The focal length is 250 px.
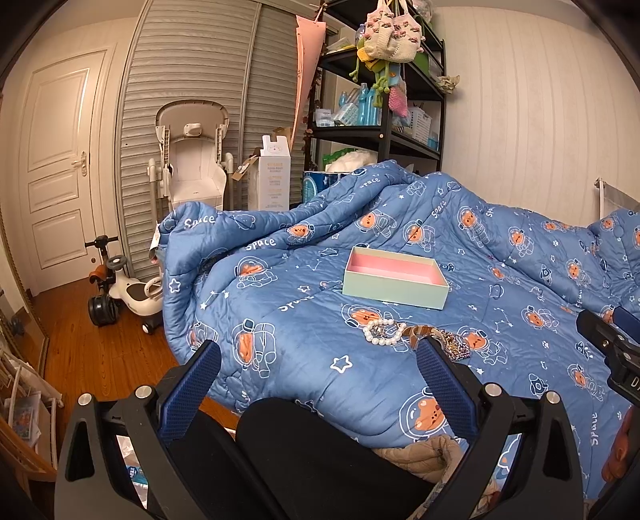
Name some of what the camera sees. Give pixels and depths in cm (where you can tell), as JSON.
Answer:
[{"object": "white pearl bracelet", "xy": [377, 329]}, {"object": "door", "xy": [55, 168]}, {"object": "black shelf rack", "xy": [383, 100], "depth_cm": 82.8}, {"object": "high chair", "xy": [192, 159], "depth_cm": 128.8}, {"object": "ride-on toy", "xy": [123, 288], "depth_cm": 109.8}]

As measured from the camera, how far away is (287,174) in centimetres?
83.6

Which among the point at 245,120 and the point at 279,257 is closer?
the point at 279,257

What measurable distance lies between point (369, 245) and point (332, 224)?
121mm

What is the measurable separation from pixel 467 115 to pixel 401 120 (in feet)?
2.010

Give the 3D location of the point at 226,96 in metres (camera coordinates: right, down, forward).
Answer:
(-0.645, -1.198, 1.296)

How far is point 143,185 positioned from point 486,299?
1717mm

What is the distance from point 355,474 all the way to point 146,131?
5.645 feet

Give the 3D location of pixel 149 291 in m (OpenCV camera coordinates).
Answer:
(-0.891, 0.114, 1.064)

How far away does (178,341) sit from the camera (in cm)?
40.5

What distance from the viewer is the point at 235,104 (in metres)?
1.374

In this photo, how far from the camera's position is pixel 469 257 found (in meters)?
0.646

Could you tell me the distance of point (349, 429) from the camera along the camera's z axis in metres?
0.239

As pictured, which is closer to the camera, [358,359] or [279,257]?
[358,359]

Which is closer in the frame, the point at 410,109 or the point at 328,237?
the point at 328,237

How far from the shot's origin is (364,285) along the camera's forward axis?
17.37 inches

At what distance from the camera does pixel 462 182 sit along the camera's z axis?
138.1cm

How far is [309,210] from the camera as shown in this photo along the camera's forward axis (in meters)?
0.713
